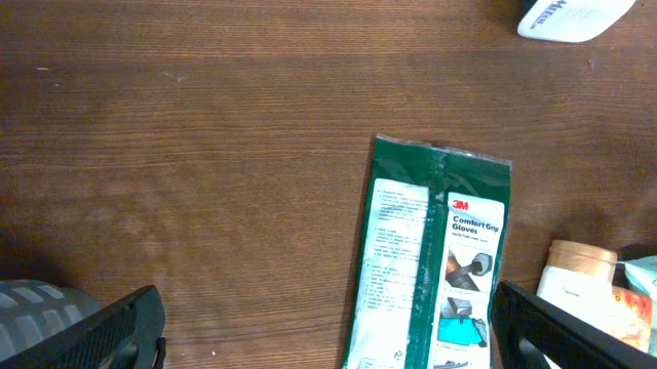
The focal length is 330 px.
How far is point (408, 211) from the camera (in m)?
0.312
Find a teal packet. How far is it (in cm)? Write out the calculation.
Position in the image: (438, 189)
Endpoints: (360, 251), (497, 271)
Apparent size = sqrt((497 - 360)^2 + (271 - 251)^2) = 138 px
Physical size: about 13.1 cm
Depth = focal length * physical size / apparent size = 330 * 13.1 / 138 = 31.3 cm
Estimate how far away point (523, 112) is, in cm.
35.1
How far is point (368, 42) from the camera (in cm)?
34.7
